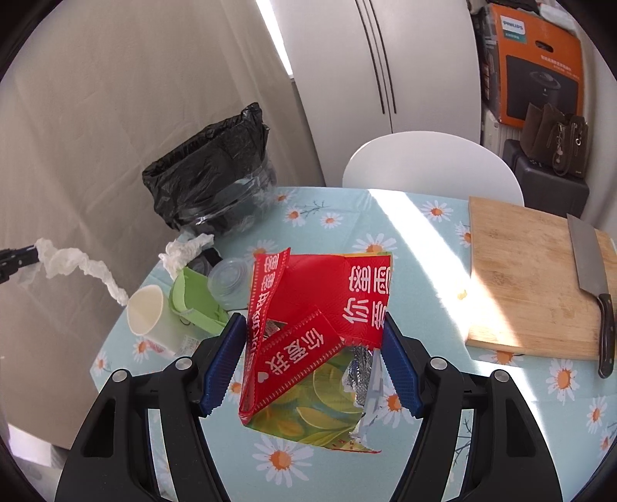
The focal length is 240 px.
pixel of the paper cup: (149, 315)
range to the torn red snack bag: 10.7 cm
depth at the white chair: 40.1 cm
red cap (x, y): red cap not found
